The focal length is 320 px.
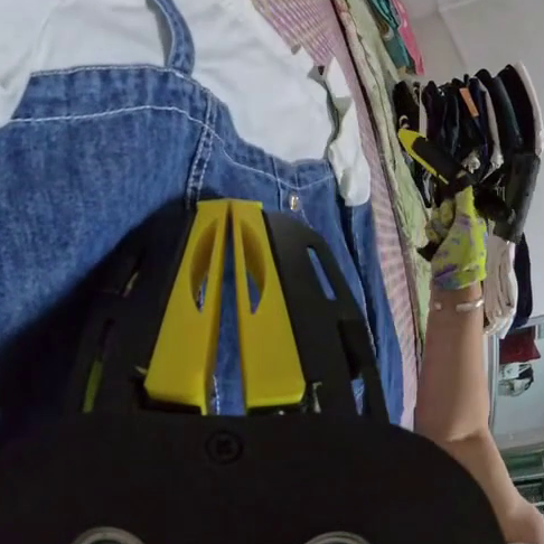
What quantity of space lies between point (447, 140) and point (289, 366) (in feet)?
2.722

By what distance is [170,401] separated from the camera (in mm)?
66

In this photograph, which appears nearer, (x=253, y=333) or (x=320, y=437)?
(x=320, y=437)

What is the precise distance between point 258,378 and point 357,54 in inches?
33.50

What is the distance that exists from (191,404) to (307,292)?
4.2 cm

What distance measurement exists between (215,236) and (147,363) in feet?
0.173

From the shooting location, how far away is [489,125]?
67.3 centimetres

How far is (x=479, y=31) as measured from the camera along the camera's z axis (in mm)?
1450

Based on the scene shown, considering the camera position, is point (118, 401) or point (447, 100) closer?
point (118, 401)

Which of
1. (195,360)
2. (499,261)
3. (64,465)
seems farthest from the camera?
(499,261)

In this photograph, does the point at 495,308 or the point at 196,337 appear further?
the point at 495,308

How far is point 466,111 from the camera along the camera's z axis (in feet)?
2.230

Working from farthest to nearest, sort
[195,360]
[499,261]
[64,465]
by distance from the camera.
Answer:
[499,261] > [195,360] > [64,465]

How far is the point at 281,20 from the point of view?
0.309 meters

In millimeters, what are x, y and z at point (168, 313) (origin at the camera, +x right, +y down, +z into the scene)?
(-26, 11, 80)

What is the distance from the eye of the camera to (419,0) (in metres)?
1.435

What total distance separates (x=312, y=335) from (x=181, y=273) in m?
0.040

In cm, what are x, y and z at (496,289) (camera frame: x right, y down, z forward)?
(54.0, 6.6, 67.1)

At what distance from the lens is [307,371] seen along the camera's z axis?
7.3 cm

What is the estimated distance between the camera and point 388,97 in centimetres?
72.9

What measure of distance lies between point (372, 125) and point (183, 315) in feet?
2.416

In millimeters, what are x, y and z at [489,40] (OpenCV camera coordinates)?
(1503, -1401, 1433)

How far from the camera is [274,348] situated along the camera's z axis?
0.077 m
